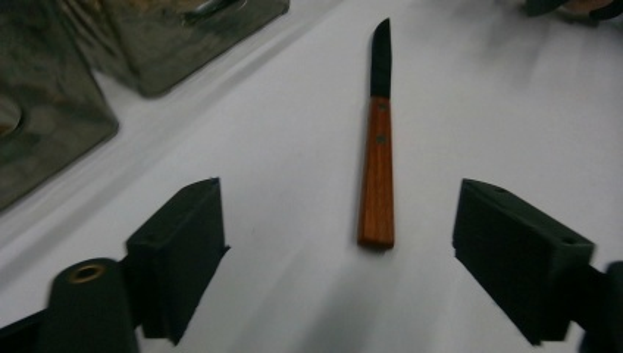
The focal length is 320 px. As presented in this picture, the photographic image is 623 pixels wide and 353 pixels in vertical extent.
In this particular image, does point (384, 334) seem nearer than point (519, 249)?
No

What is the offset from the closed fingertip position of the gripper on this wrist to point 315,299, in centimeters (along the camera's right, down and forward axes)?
(-0.8, 4.3, 1.8)

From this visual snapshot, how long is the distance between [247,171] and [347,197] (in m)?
0.054

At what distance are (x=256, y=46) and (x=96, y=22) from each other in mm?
101

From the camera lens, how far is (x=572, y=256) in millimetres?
60

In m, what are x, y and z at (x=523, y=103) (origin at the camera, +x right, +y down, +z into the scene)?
(0.145, -0.050, 0.217)

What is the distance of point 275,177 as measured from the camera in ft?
0.546

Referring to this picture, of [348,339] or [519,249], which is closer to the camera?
[519,249]

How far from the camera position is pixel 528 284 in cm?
6.7

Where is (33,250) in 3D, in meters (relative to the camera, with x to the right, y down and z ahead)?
(-0.119, 0.032, 0.135)

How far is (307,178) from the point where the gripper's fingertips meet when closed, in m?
0.055

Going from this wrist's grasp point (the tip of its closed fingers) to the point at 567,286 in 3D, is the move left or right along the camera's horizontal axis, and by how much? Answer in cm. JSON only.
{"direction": "right", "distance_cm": 4.1}

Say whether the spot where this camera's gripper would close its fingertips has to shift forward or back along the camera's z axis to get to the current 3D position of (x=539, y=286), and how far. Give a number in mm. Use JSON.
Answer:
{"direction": "back", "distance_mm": 50}

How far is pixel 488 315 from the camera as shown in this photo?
133 mm

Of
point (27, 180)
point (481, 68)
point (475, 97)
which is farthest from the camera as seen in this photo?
point (481, 68)

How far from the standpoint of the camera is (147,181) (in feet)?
0.523

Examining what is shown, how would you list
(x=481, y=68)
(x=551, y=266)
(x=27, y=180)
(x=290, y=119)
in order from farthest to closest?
(x=481, y=68), (x=290, y=119), (x=27, y=180), (x=551, y=266)

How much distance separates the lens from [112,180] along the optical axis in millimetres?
158

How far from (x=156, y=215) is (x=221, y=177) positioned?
0.091 m

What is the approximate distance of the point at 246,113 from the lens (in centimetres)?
19.2

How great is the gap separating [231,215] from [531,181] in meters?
0.163

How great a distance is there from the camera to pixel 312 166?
0.172 m

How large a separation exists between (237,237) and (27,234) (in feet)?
0.299

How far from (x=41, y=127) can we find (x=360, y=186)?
14.9cm

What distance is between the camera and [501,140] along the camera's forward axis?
0.194 metres

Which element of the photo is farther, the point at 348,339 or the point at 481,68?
the point at 481,68

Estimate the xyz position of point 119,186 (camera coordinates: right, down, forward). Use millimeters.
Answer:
(-95, 5, 157)
